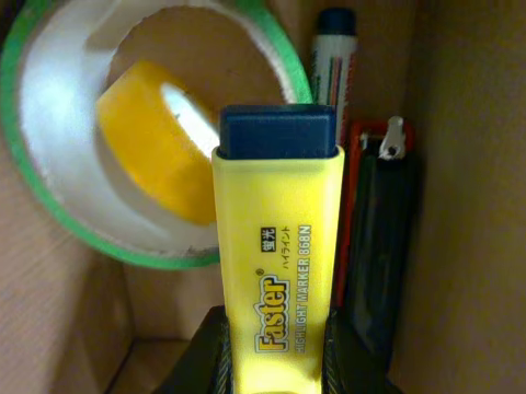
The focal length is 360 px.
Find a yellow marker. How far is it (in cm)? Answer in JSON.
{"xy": [277, 158], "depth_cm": 6.8}
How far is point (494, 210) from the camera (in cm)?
8.2
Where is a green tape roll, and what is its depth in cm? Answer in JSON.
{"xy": [22, 27], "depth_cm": 9.5}
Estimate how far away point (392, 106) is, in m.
0.140
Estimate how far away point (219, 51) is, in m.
0.136
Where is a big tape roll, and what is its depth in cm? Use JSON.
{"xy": [66, 37], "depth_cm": 10.6}
